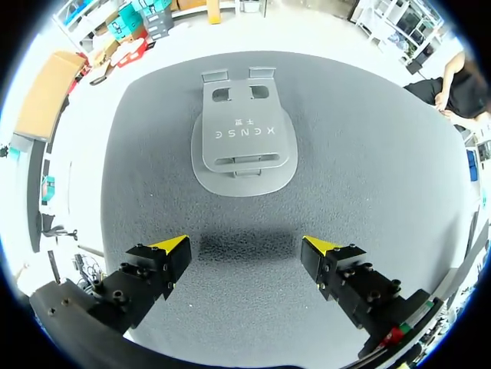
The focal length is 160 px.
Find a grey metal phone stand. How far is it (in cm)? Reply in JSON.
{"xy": [244, 143], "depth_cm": 10.3}
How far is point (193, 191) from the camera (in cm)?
11.9
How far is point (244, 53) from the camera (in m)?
0.141
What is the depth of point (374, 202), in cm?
11.7
